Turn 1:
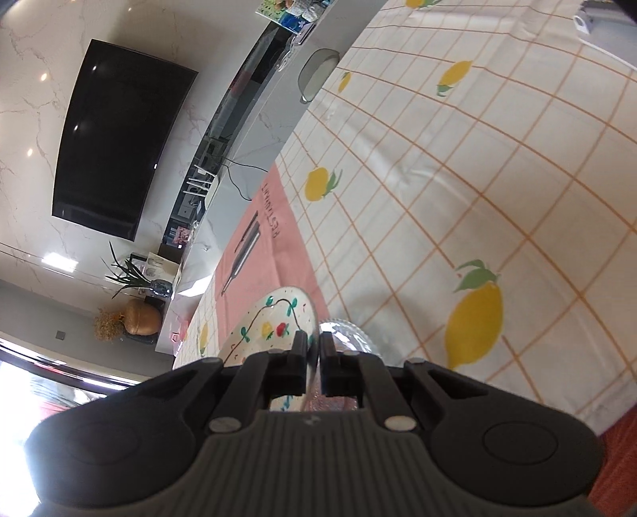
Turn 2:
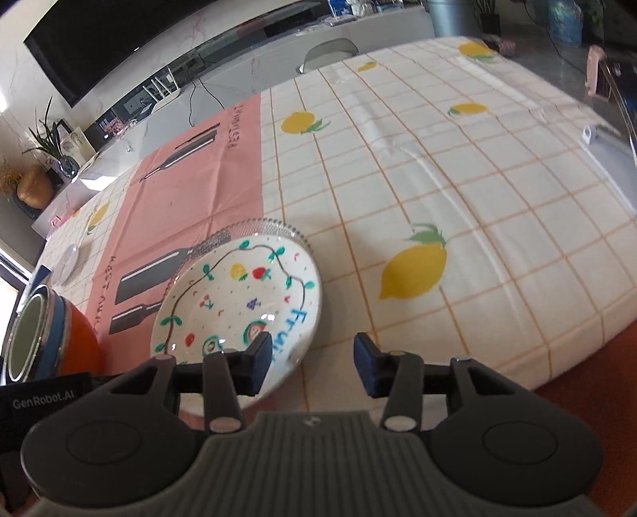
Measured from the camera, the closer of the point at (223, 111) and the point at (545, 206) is the point at (545, 206).
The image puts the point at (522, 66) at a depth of 296 mm.
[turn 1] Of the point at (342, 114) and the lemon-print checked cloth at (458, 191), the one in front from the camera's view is the lemon-print checked cloth at (458, 191).
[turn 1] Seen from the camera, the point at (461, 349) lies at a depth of 162 mm.
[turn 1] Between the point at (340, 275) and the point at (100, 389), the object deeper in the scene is the point at (100, 389).
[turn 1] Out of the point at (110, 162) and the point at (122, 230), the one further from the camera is the point at (122, 230).
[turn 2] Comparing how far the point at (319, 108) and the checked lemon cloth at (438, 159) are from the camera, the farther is the point at (319, 108).
